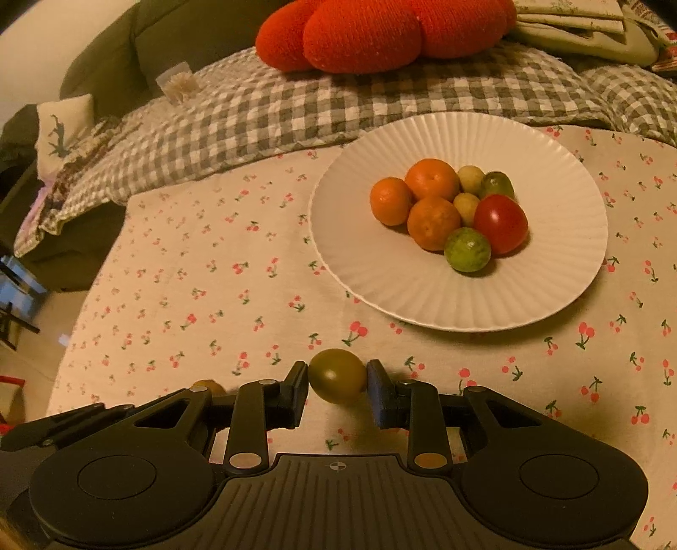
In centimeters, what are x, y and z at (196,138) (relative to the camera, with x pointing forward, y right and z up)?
(36.5, -19.8, 21.1)

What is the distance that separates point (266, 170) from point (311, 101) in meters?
0.099

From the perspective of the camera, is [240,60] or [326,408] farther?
[240,60]

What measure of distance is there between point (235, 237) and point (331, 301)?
5.39 inches

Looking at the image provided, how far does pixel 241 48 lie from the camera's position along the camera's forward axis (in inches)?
25.05

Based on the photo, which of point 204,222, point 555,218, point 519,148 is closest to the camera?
point 555,218

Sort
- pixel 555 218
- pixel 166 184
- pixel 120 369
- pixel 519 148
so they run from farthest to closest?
pixel 166 184 > pixel 120 369 > pixel 519 148 > pixel 555 218

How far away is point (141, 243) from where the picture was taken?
35.8 centimetres

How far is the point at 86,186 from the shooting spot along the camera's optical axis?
0.490m

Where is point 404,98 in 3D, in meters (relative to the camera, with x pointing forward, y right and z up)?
(0.290, 0.069, 0.208)

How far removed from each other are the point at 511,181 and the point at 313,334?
19.7 centimetres

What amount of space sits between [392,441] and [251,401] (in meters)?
0.112

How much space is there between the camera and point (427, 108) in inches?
11.08

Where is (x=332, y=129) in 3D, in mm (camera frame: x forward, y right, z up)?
(314, -8, 178)

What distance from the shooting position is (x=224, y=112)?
35.4 centimetres

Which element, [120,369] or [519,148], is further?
[120,369]

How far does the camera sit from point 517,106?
25.1cm

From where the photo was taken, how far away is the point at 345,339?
207 mm

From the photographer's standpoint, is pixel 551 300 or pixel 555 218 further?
pixel 555 218

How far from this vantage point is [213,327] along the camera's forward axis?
0.813 feet

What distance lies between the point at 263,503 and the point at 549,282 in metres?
0.178

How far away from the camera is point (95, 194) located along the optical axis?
459 mm

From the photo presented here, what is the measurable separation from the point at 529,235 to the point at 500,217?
1.45 inches
